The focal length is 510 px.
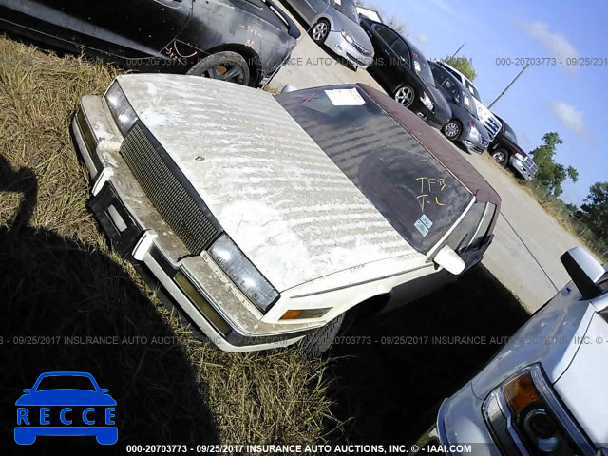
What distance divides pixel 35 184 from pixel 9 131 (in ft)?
1.66

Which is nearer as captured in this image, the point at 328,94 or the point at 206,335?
the point at 206,335

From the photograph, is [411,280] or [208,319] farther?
[411,280]

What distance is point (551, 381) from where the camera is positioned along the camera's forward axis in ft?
8.10

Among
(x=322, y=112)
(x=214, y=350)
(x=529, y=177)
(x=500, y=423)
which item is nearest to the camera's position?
(x=500, y=423)

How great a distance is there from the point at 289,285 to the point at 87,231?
5.05ft

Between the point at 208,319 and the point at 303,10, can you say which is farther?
the point at 303,10

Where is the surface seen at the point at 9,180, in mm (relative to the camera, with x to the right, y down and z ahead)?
(-1909, -304, 3295)

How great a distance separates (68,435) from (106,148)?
1666mm

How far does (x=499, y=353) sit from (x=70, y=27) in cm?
393

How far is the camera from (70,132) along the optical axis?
3742 mm

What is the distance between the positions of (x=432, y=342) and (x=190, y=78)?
3.06 m

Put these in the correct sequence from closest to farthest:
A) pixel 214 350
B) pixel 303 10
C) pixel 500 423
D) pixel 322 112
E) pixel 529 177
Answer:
1. pixel 500 423
2. pixel 214 350
3. pixel 322 112
4. pixel 303 10
5. pixel 529 177

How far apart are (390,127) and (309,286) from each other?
6.72 ft

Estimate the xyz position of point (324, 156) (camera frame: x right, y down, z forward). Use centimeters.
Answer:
(15, -54, 386)

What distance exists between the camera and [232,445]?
2877mm

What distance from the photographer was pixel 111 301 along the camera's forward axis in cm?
305

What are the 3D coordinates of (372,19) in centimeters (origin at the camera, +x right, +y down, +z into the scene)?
(185, -561, 1370)

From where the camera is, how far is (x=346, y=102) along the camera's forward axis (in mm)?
4402

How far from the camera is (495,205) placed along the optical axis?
4754 mm

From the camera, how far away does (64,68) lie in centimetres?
416

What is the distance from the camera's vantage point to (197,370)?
9.95 ft

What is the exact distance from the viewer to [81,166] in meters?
3.56
